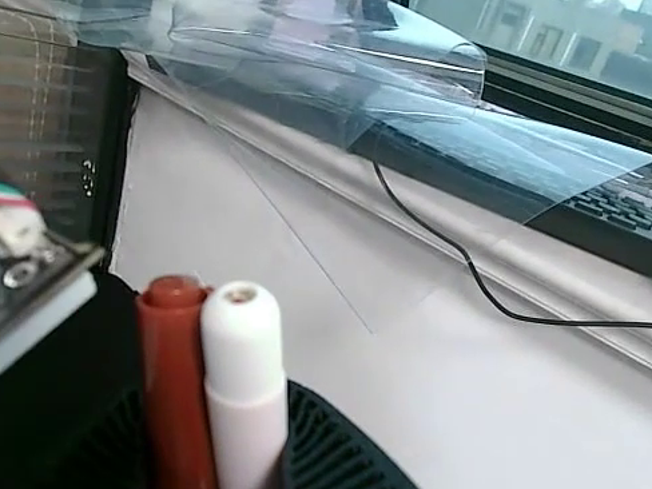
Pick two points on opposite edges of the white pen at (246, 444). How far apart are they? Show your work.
Physical size ≈ 1.3 cm
Opposite edges: (212, 447), (287, 441)
Size in the image = √((287 − 212)² + (447 − 441)²) = 75 px
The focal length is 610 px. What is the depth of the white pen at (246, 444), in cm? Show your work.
Distance from the camera = focal length × physical size / size in the image = 610 × 1.3 / 75 = 10.6 cm
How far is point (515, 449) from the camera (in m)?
0.445
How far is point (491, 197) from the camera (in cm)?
43.8
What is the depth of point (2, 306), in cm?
12.0
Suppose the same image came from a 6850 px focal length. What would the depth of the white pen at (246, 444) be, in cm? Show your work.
Distance from the camera = focal length × physical size / size in the image = 6850 × 1.3 / 75 = 118.7 cm
